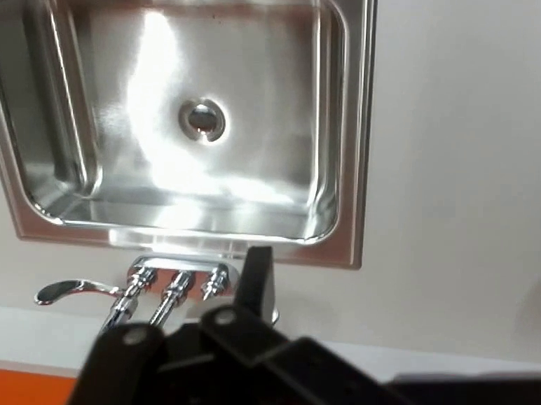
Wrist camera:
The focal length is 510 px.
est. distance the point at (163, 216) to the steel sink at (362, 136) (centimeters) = 32.3
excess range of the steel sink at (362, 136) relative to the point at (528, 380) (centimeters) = 48.7
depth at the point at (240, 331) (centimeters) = 10.9
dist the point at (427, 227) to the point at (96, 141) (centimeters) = 49.0
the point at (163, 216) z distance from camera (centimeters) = 74.7
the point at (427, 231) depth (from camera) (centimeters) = 61.4
